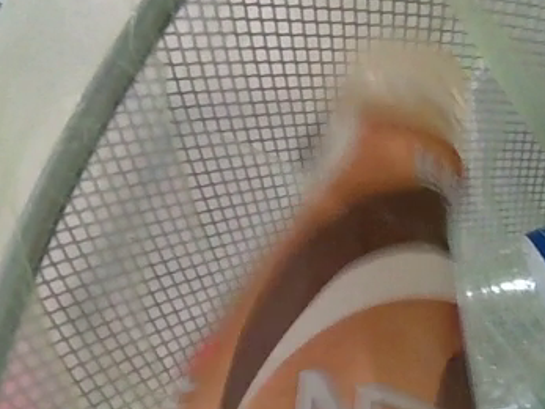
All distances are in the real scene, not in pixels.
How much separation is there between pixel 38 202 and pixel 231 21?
0.058 meters

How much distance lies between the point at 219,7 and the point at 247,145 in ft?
0.103

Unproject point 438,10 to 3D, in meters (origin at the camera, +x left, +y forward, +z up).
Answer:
(-0.041, 0.154, 0.048)

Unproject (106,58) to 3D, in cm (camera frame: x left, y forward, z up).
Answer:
(3.6, 13.4, 3.1)

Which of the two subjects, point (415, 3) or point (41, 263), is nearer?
point (41, 263)

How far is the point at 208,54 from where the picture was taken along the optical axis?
14.0 cm

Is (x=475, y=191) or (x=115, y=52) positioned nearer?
(x=115, y=52)

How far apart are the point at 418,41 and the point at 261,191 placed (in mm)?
55

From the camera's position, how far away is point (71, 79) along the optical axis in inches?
5.17

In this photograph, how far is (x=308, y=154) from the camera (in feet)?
0.506

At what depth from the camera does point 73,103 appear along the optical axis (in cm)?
13.1

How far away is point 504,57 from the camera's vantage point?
0.550ft

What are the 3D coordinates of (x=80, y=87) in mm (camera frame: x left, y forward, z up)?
(41, 132, 25)

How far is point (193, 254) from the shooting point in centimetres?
14.7

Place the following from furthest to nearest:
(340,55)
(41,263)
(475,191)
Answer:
1. (475,191)
2. (340,55)
3. (41,263)

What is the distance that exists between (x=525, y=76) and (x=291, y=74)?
7.1 centimetres

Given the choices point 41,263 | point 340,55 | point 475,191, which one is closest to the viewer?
point 41,263

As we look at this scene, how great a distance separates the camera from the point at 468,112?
0.573ft

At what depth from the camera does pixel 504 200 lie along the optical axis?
194 mm

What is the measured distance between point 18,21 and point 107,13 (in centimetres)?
1.8

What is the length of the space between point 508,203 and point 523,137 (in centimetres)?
2.2

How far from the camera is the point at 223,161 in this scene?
0.479ft

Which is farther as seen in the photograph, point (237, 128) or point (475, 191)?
point (475, 191)
